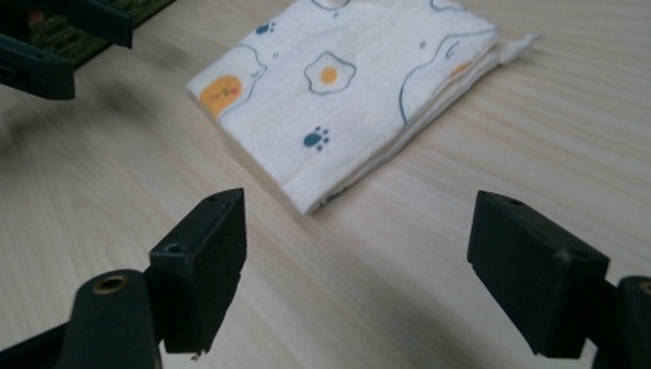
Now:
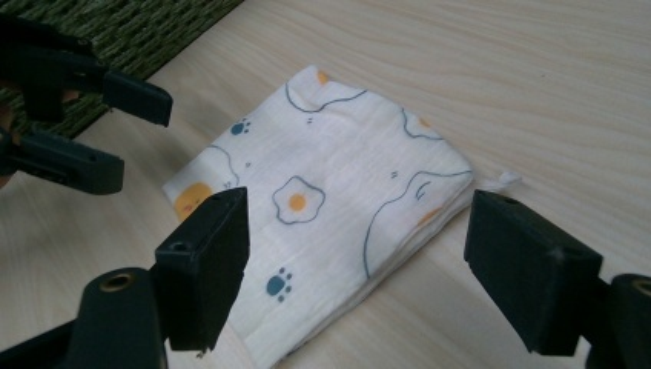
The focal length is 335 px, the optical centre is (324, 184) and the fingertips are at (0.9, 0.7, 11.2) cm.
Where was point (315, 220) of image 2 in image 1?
[348, 88]
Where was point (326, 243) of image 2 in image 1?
[360, 103]
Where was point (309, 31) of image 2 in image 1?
out of view
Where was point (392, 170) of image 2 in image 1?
[420, 42]
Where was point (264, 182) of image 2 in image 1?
[295, 62]
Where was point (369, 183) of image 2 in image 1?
[398, 55]
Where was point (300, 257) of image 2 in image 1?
[335, 116]
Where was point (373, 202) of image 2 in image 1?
[404, 68]
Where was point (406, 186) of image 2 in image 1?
[435, 52]
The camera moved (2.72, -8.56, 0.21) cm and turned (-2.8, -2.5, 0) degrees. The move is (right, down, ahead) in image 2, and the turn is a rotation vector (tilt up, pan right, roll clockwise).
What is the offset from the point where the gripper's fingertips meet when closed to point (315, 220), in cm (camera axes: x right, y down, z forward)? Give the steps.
Same point in image 1: (348, 88)
Lens distortion: small
Corrected for the turn = (348, 88) rotated by (2.8, 2.5, 0) degrees = (363, 70)
Parallax in y = 70 - 220 = -150 px
Pixels from centre = 70 - 184 = -114 px
Depth = (focal length × move down - pixels from centre × move ahead) / parallax = (335 × (-8.56) - (-114) × 0.21) / (-150) = (-2867.6 - (-23.94)) / (-150) = -2843.66 / (-150) = 19.0 cm
Right of the camera = (x - centre x) × depth / focal length = (315 - 324) × 19.0 / 335 = -0.5 cm
Down from the camera = (y - centre y) × depth / focal length = (220 - 184) × 19.0 / 335 = 2.0 cm
From the fingertips = (right, down, depth) - fingertips = (-0.5, 2.0, 19.0) - (0.9, 0.7, 11.2) = (-1.4, 1.3, 7.8) cm
Between the fingers? no
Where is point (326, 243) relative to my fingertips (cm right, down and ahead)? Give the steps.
Same point in image 1: (360, 103)
Lens distortion: small
Corrected for the turn = (360, 103) rotated by (2.8, 2.5, 0) degrees = (375, 85)
Parallax in y = 85 - 243 = -158 px
Pixels from centre = 85 - 184 = -99 px
Depth = (focal length × move down - pixels from centre × move ahead) / parallax = (335 × (-8.56) - (-99) × 0.21) / (-158) = (-2867.6 - (-20.79)) / (-158) = -2846.81 / (-158) = 18.0 cm
Right of the camera = (x - centre x) × depth / focal length = (326 - 324) × 18.0 / 335 = 0.1 cm
Down from the camera = (y - centre y) × depth / focal length = (243 - 184) × 18.0 / 335 = 3.2 cm
From the fingertips = (right, down, depth) - fingertips = (0.1, 3.2, 18.0) - (0.9, 0.7, 11.2) = (-0.8, 2.5, 6.8) cm
Between the fingers? no
